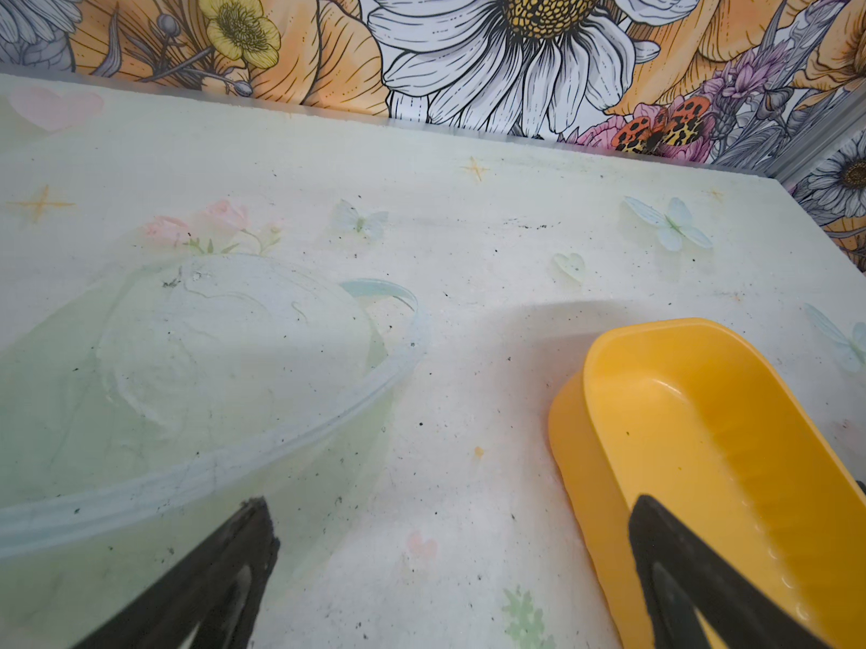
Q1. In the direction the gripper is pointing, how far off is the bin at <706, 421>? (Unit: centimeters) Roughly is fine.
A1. 16 centimeters.

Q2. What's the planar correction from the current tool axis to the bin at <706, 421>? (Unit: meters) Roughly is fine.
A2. 0.20 meters to the right / 0.11 meters down.

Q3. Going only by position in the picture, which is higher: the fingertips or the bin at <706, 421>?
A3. The bin at <706, 421>.

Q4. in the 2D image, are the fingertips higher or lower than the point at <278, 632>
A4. Higher.

